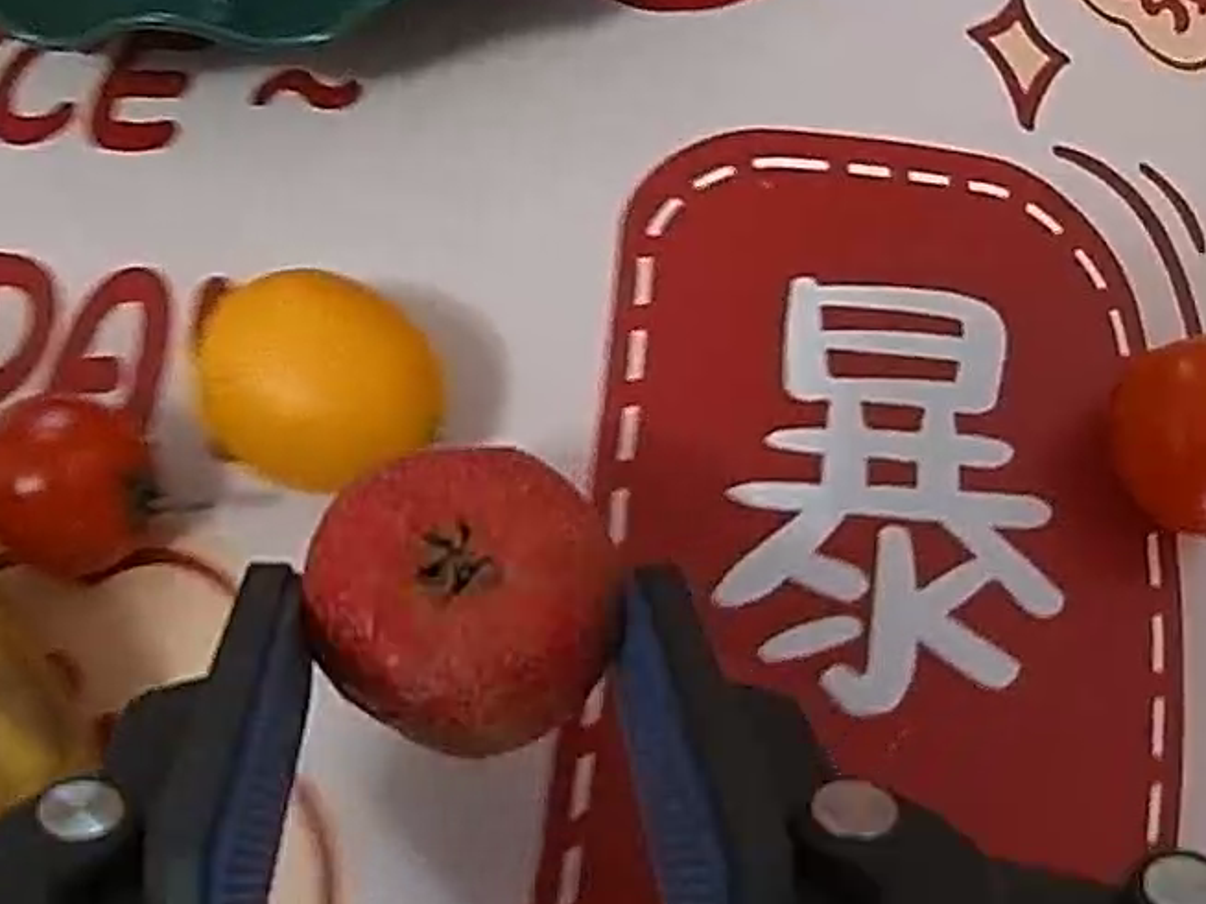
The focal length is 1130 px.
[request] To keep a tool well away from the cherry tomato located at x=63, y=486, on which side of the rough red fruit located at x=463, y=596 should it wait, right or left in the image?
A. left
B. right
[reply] B
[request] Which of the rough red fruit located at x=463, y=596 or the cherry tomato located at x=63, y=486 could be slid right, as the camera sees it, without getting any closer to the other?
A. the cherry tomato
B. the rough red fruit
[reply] B
